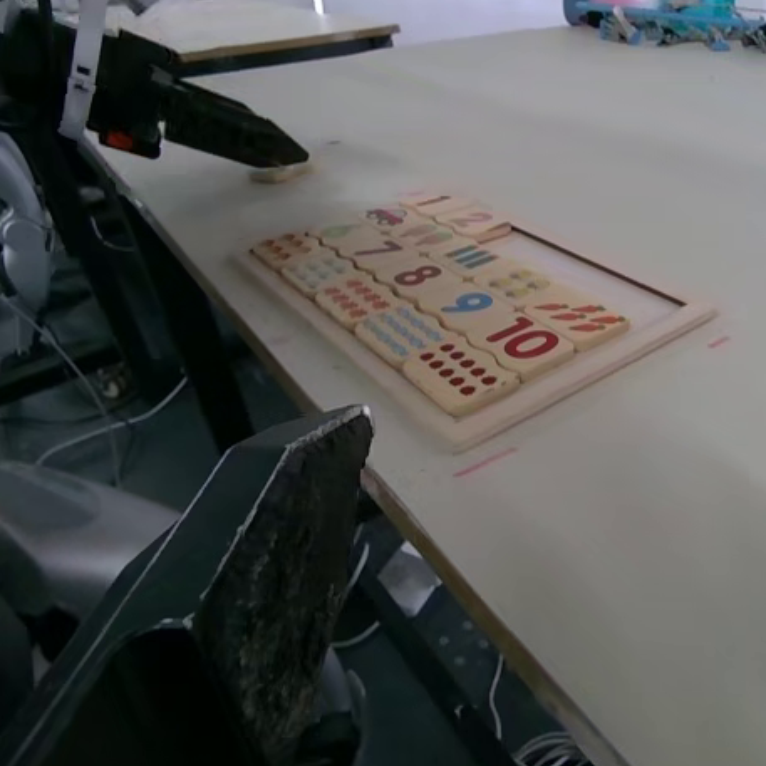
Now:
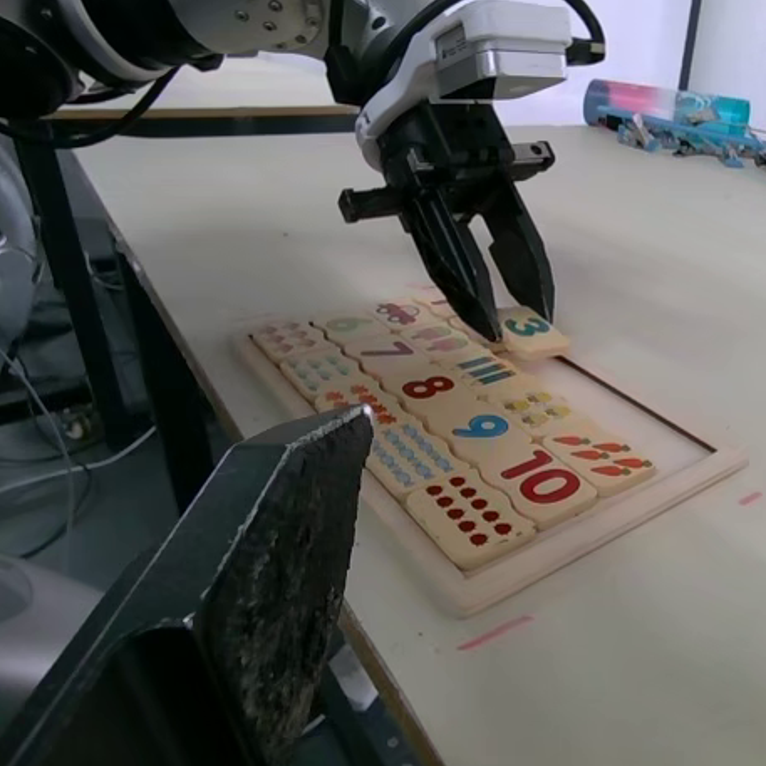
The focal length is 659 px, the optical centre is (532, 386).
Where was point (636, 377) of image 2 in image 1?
[614, 252]
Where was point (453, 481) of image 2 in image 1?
[443, 348]
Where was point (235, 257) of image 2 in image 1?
[230, 184]
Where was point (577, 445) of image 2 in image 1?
[556, 310]
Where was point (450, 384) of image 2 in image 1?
[437, 271]
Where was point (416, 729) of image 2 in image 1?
[421, 536]
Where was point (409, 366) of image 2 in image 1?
[400, 260]
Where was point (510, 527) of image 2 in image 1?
[495, 378]
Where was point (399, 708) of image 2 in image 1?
[410, 527]
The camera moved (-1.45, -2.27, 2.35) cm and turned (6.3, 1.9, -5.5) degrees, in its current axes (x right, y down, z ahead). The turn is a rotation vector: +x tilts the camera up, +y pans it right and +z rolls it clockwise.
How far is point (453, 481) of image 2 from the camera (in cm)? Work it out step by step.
Match in image 1: (443, 348)
Lens distortion: small
With the camera's turn undone = (443, 348) rotated by (-6.3, -1.9, 5.5) degrees = (421, 411)
Parallax in y = 411 - 481 = -70 px
Pixels from centre = 411 - 386 = 25 px
Depth = (focal length × move down - pixels from centre × move ahead) / parallax = (659 × (-2.27) - 25 × 2.35) / (-70) = (-1495.93 - 58.75) / (-70) = -1554.68 / (-70) = 22.2 cm
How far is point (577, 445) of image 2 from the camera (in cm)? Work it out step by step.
Match in image 1: (556, 310)
Lens distortion: small
With the camera's turn undone = (556, 310) rotated by (-6.3, -1.9, 5.5) degrees = (538, 384)
Parallax in y = 384 - 445 = -61 px
Pixels from centre = 384 - 386 = -2 px
Depth = (focal length × move down - pixels from centre × move ahead) / parallax = (659 × (-2.27) - (-2) × 2.35) / (-61) = (-1495.93 - (-4.7)) / (-61) = -1491.23 / (-61) = 24.4 cm
